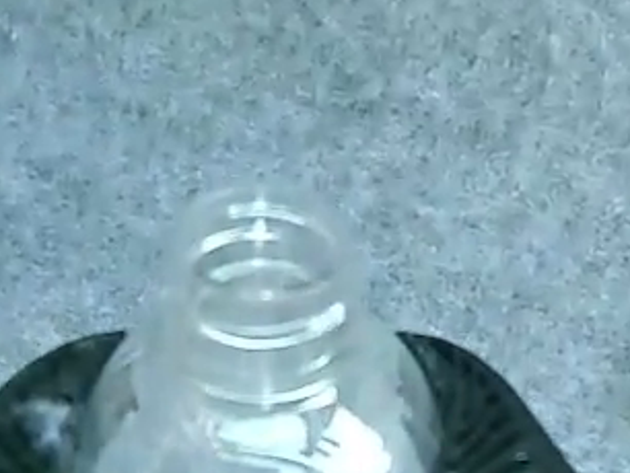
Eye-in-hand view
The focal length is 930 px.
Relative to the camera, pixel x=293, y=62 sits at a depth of 21.7cm.
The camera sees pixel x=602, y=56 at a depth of 22.7cm.
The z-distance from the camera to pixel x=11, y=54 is 20.8cm.
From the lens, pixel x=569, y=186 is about 23.5cm away.
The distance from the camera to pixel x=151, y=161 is 21.8cm.
